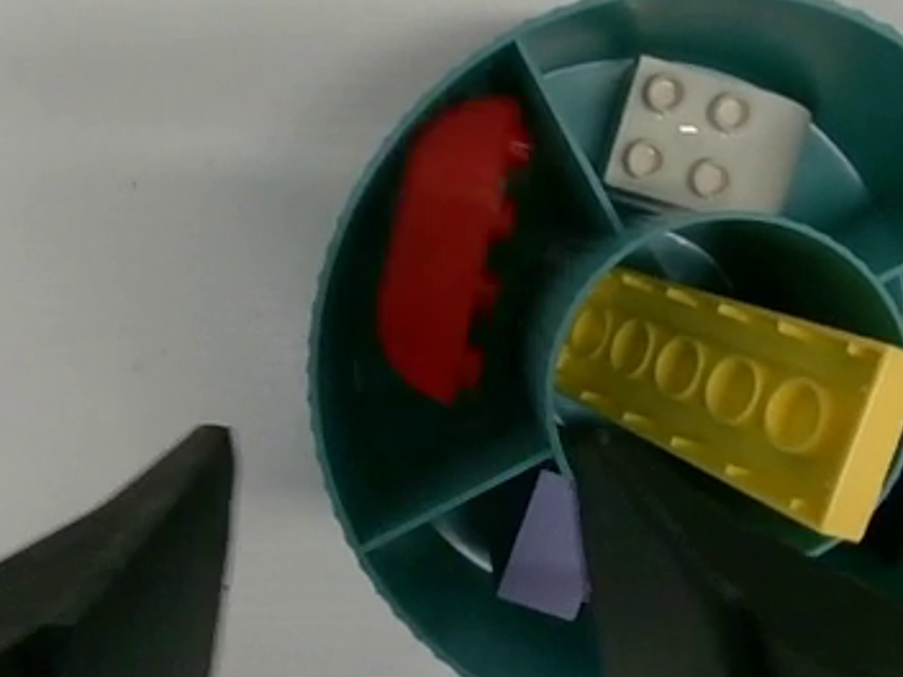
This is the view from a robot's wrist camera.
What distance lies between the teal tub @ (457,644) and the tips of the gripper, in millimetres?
79
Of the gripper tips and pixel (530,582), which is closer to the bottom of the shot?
pixel (530,582)
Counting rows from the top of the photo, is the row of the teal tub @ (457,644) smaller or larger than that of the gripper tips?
larger
